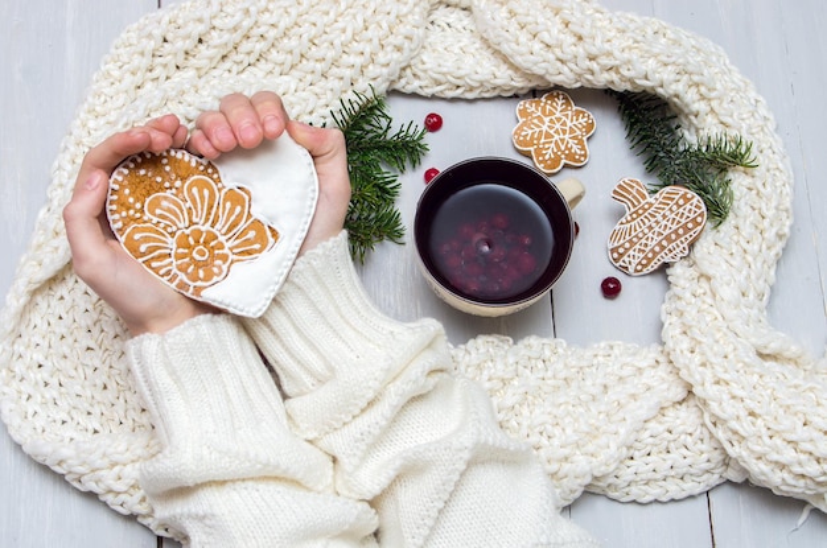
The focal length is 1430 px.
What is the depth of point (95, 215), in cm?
81.7
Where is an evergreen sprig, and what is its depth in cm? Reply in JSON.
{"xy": [375, 169], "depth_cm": 92.0}
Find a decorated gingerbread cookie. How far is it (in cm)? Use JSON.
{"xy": [215, 219], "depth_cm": 84.0}
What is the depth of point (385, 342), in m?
0.85
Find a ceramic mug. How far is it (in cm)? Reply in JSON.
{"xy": [494, 234], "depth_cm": 89.1}
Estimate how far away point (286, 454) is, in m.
0.83
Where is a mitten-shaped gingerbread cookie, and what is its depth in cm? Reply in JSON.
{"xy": [654, 226], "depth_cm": 91.2}
